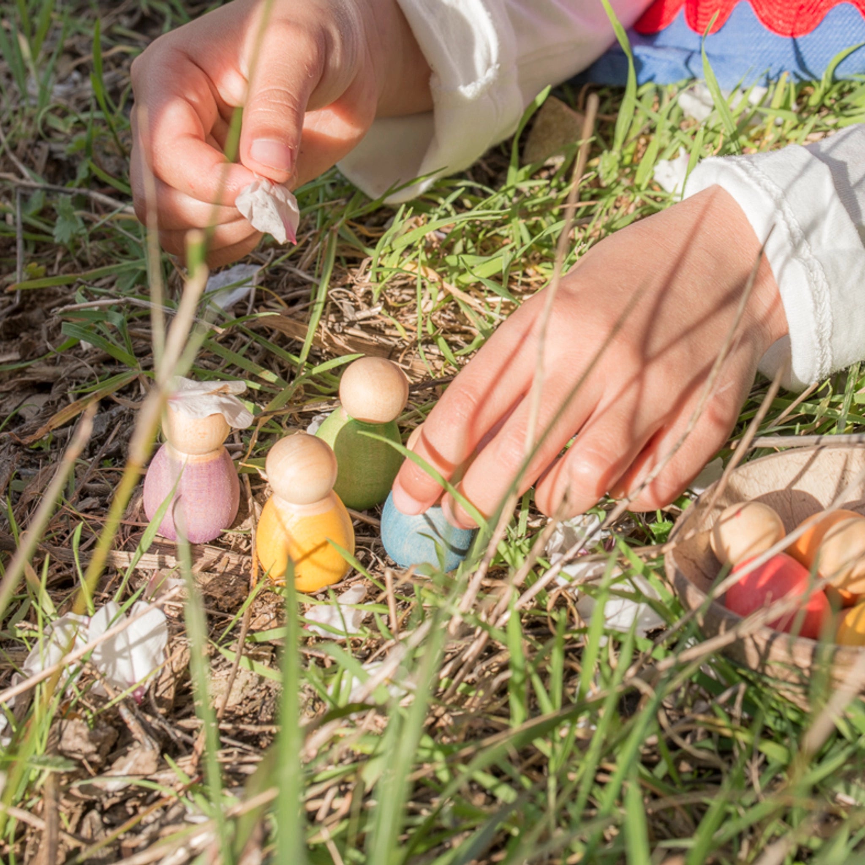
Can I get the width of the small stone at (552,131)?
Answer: The breadth of the small stone at (552,131) is about 1.9 centimeters.
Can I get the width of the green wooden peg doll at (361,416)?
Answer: The breadth of the green wooden peg doll at (361,416) is about 2.3 centimeters.
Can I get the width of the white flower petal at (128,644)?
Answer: The breadth of the white flower petal at (128,644) is about 2.1 centimeters.
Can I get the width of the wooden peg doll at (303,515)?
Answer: The breadth of the wooden peg doll at (303,515) is about 2.4 centimeters.
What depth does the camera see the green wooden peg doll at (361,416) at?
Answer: The estimated depth of the green wooden peg doll at (361,416) from the camera is 35.9 centimeters.
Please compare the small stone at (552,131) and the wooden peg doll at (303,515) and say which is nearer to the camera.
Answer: The small stone at (552,131) and the wooden peg doll at (303,515) differ in depth, and the closer of them is the wooden peg doll.
